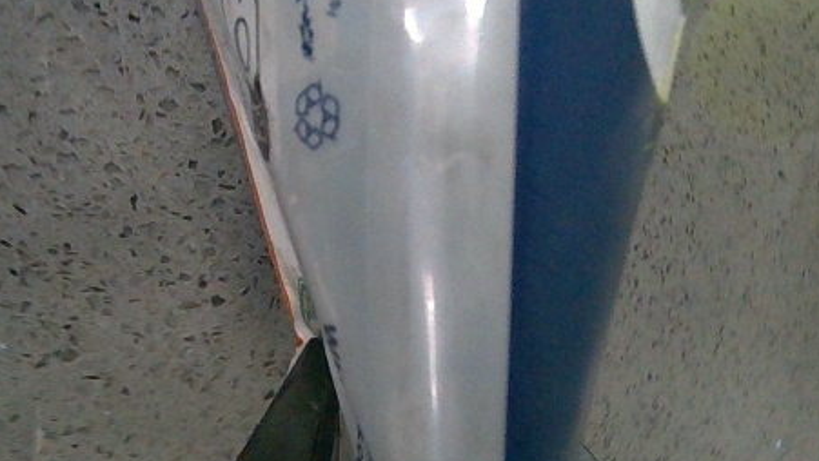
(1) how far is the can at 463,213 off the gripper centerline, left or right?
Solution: Seen from the wrist camera, the can at 463,213 is offset from the fingertips by 0.003 meters right.
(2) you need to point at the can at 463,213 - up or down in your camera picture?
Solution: To aim directly at the can at 463,213, the end effector must shift, in its own camera frame, up.
